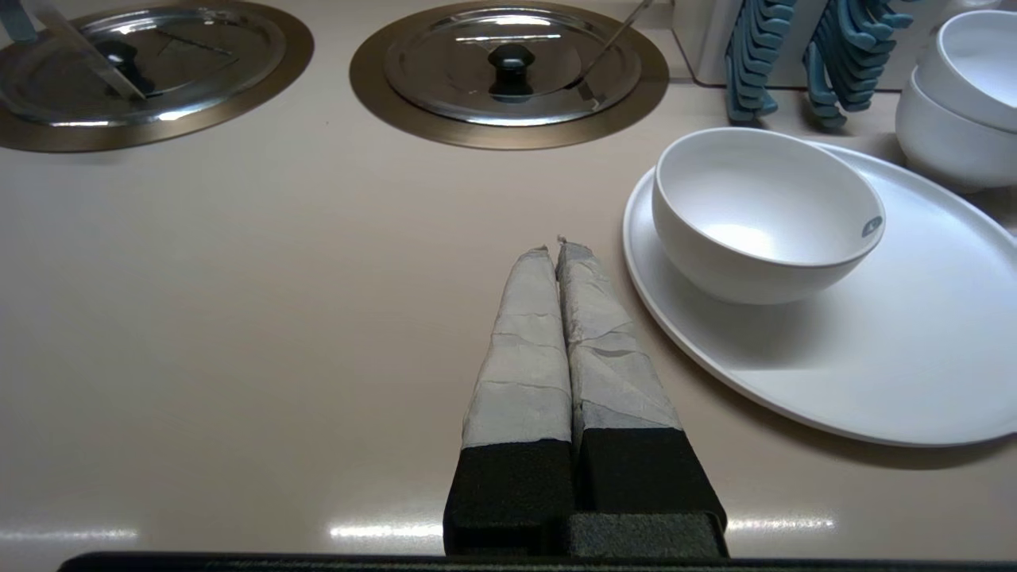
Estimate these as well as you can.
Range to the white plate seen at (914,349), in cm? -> Approximately 28.8 cm.
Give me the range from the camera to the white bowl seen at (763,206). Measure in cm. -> The white bowl seen at (763,206) sits about 32.3 cm away.
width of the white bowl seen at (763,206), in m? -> Close to 0.115 m.
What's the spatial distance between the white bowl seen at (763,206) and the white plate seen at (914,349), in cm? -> It's about 11.5 cm.
